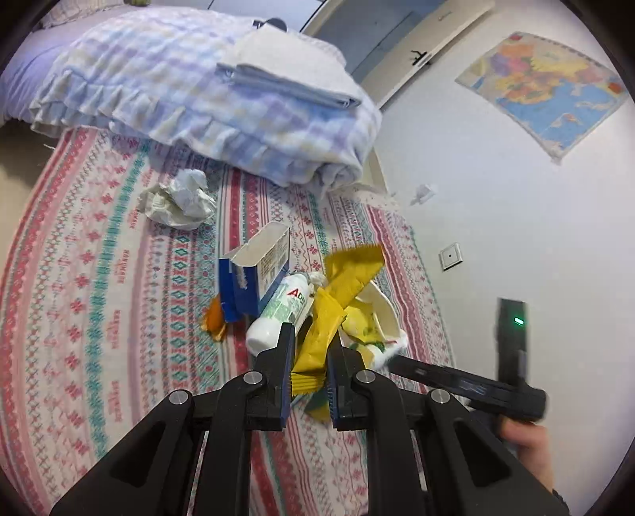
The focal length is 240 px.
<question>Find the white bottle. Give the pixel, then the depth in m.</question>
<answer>(278, 314), 0.225 meters</answer>
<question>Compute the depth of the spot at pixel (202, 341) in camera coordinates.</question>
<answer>Approx. 0.227 meters.</answer>
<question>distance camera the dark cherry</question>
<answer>I don't see any dark cherry in this image.</answer>
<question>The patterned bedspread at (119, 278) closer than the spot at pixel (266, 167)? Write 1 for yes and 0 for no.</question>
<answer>1</answer>
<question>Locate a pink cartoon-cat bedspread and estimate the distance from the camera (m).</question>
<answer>I don't see any pink cartoon-cat bedspread in this image.</answer>
